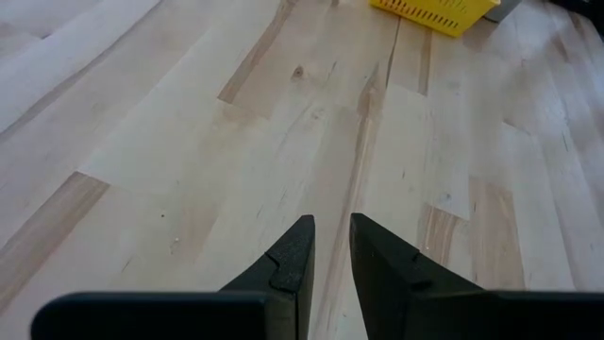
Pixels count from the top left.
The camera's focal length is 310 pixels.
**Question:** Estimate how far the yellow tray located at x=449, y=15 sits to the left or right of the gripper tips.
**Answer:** Right: 16.6 cm

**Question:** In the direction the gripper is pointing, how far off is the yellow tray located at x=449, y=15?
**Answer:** Around 31.9 cm

